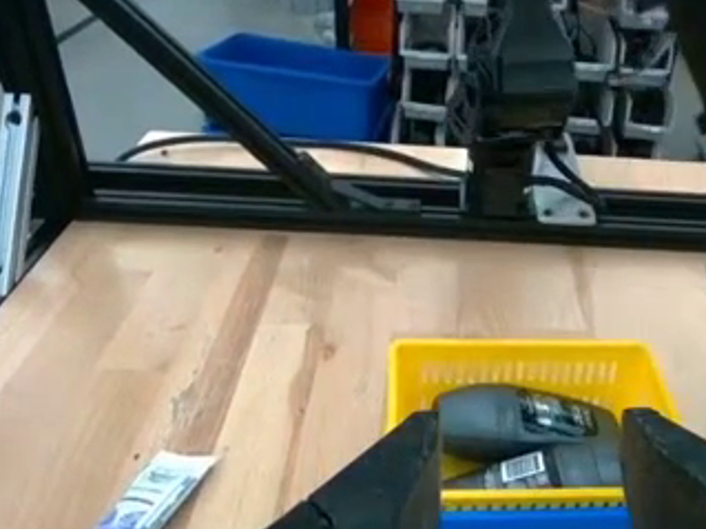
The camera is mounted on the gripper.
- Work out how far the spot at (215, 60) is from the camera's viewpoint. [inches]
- 92.2 inches
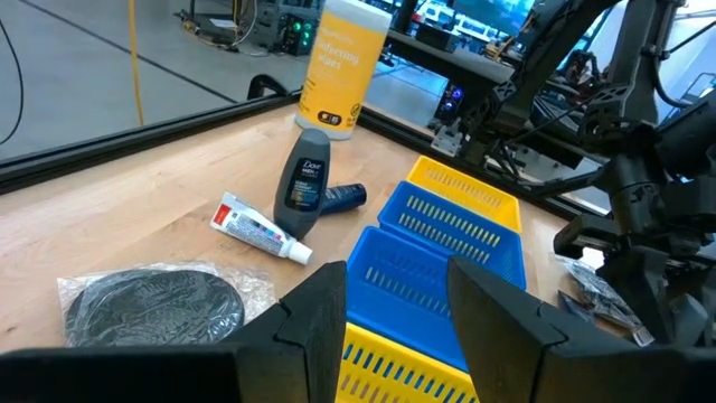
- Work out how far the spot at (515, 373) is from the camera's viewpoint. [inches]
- 2.7 inches
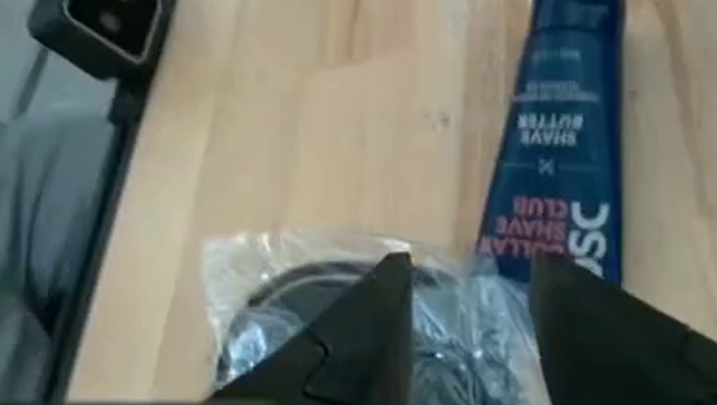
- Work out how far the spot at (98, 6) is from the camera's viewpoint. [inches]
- 11.1 inches
